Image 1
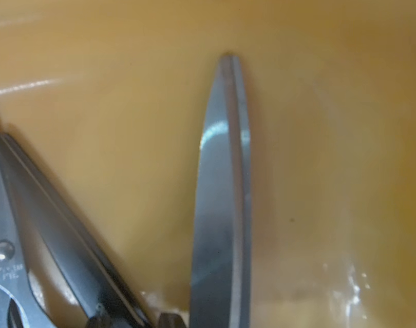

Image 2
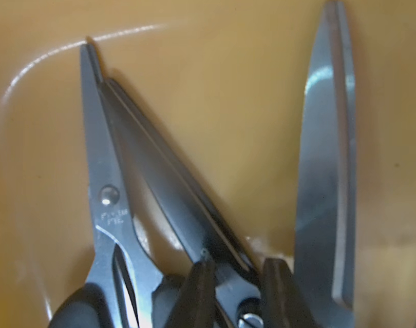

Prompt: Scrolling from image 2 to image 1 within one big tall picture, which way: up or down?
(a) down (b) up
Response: b

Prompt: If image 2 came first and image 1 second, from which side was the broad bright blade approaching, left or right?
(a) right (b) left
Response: a

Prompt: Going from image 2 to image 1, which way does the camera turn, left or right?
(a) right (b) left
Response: a

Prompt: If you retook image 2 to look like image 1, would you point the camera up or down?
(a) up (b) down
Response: a

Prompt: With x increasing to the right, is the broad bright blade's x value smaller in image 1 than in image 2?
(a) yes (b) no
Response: a

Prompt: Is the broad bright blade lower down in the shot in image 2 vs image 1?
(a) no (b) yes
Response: a

